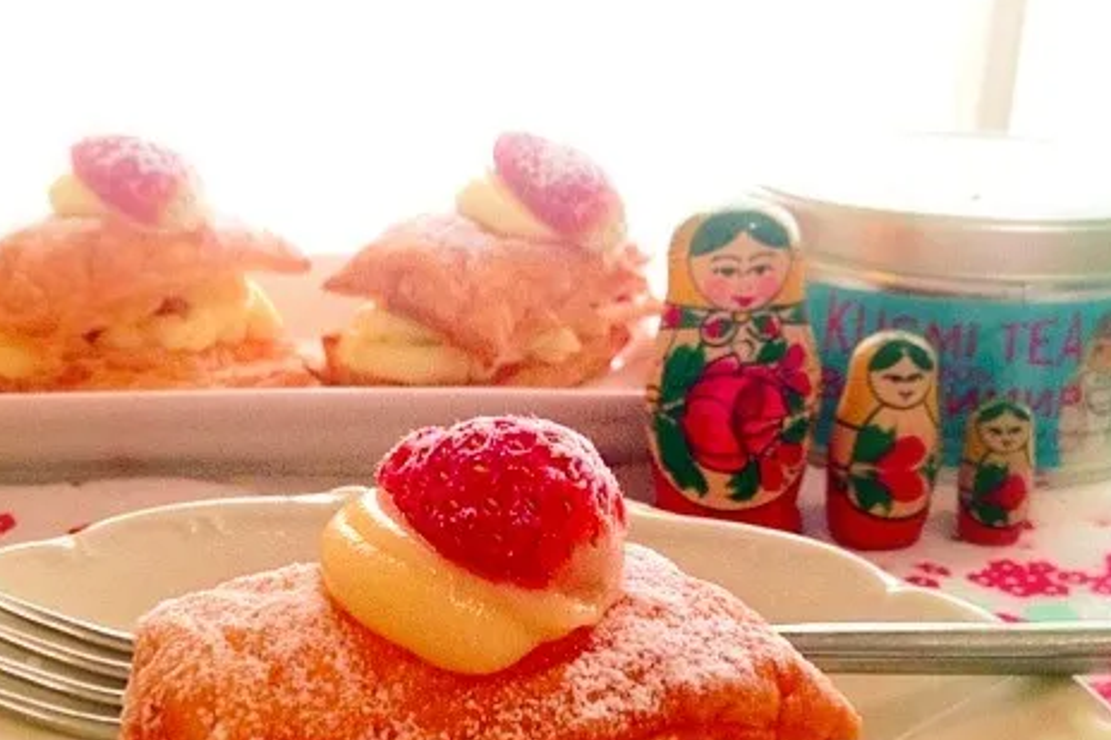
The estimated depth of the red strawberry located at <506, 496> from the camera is 0.297 m.
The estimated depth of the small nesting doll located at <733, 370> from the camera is 0.399 m.
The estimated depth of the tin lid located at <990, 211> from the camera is 0.419 m.
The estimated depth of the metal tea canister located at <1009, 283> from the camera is 0.414 m.
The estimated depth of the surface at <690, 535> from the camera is 0.365 m.
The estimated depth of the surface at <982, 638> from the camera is 0.331 m.
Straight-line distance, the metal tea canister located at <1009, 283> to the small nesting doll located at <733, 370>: 0.054 m.
